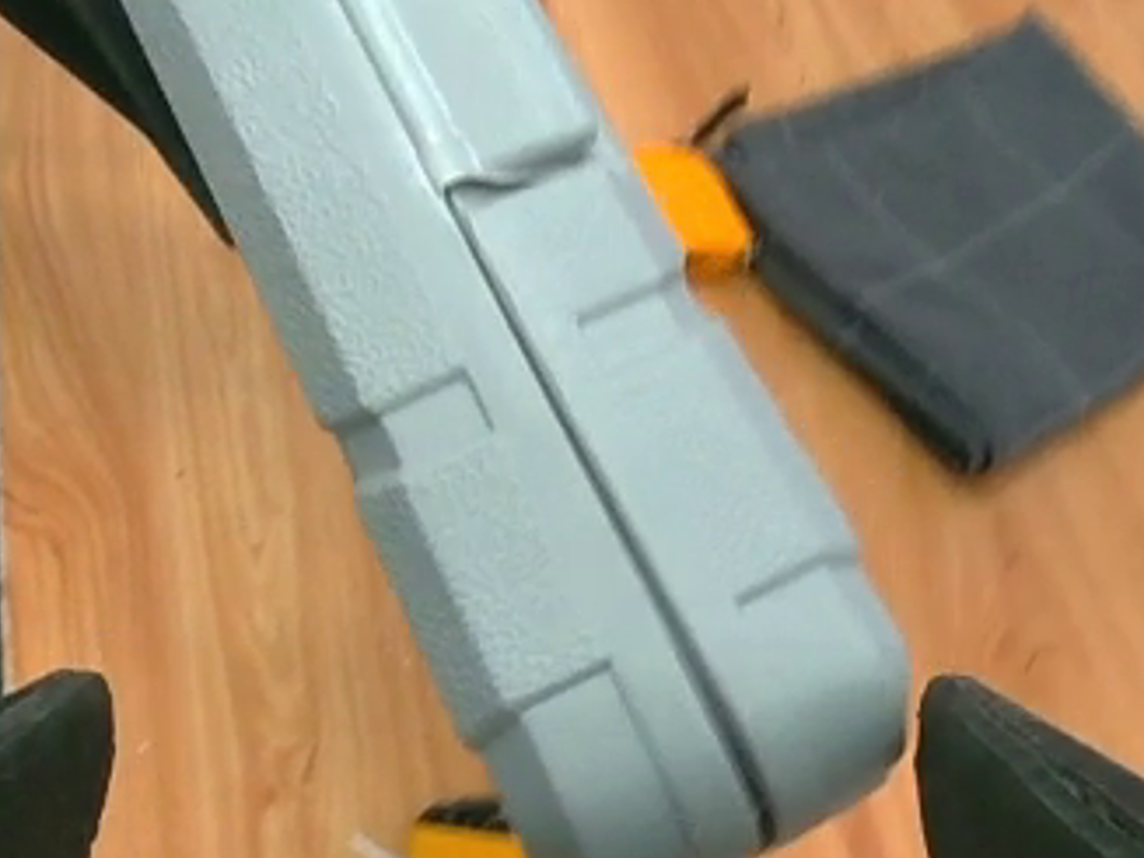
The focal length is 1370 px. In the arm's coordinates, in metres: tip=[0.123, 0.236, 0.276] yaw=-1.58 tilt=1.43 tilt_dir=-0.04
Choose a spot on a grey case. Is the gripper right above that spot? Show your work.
Grey case: at (620, 555)
Going straight down, the gripper lands at: (507, 709)
Gap right in the picture ≈ 0.008 m
Gap up in the picture ≈ 0.011 m
Picture right, in the arm's axes = (cos(yaw), sin(yaw)) = (cos(-1.58), sin(-1.58)) = (-0.009, -1.000)
Picture up, in the arm's axes = (-sin(yaw), cos(yaw)) = (1.000, -0.009)
Move = gap right × picture right + gap up × picture up = 0.008 × (-0.009, -1.000) + 0.011 × (1.000, -0.009) = (0.011, -0.008) m
New position = tip + move = (0.123, 0.236) + (0.011, -0.008) = (0.134, 0.228) m
Length of the move = √(0.011² + (-0.008)²) = 0.014 m
Lined up (within 0.02 m)? 0.014 < 0.02, so yes
